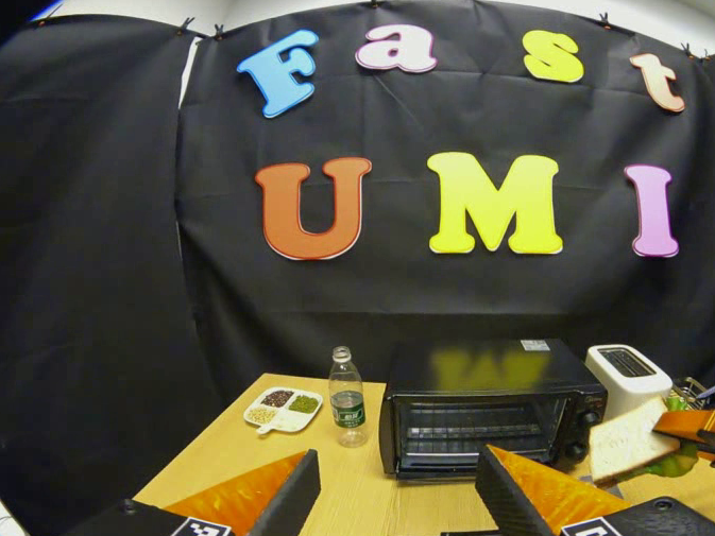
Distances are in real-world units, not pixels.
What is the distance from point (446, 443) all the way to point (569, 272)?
58.9 cm

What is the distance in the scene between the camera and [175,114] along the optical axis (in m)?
0.831

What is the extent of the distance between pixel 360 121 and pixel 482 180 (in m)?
0.372

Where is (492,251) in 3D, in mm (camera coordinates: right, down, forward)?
(338, -56, 811)

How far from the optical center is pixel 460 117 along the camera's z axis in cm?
80.0

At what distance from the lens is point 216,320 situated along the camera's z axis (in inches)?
37.36

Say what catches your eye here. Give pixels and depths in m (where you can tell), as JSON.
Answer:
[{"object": "toaster", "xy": [625, 369], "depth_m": 0.442}, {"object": "oven", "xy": [487, 405]}]

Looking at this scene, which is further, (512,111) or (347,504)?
(512,111)

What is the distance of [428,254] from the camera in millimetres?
841

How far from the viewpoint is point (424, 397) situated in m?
0.406

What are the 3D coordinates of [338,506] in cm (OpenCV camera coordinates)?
(-4.4, 40.0, 38.9)

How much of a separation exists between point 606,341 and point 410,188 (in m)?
0.709

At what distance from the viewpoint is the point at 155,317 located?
79.6 cm

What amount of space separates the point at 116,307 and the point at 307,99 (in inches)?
31.48

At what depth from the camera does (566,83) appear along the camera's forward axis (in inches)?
28.44

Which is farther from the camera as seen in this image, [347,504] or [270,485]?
[347,504]

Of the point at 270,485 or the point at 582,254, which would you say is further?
the point at 582,254

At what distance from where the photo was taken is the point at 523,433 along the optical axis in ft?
1.529
